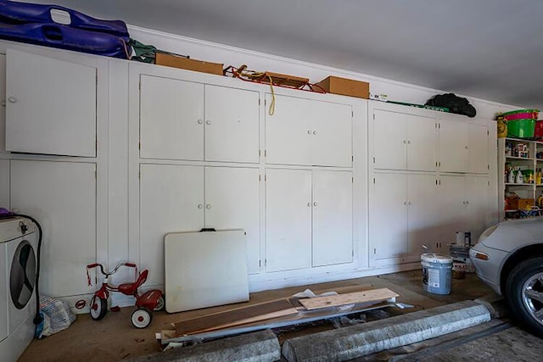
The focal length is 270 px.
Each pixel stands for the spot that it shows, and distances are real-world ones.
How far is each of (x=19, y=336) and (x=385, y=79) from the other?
4727mm

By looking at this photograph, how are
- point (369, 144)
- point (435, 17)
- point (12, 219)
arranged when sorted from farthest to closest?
point (369, 144), point (435, 17), point (12, 219)

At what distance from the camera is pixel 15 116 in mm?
1957

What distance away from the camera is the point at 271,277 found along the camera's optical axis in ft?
9.48

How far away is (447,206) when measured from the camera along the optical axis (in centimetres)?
395

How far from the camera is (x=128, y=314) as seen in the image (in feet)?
7.47

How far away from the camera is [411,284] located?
3098 millimetres

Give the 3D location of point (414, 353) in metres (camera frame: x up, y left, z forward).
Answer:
(-1.11, -0.92, 1.76)

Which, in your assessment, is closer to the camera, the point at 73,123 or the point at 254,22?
the point at 73,123

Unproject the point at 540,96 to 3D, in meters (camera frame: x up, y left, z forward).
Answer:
(1.48, -4.71, 4.80)

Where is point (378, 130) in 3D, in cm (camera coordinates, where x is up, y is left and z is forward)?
(64, -136, 347)

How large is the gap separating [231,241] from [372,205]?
184 centimetres

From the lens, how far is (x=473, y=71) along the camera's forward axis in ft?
12.3

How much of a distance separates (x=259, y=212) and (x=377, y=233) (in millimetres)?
1599

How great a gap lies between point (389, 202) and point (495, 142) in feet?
7.87

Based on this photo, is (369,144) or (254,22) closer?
(254,22)

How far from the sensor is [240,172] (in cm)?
278

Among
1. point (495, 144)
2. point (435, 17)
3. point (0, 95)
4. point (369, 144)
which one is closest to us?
point (0, 95)

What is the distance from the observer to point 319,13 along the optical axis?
8.14ft

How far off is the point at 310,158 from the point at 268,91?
0.86 metres

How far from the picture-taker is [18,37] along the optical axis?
2064 millimetres

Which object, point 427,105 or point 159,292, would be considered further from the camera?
point 427,105

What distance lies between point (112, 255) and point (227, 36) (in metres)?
2.42
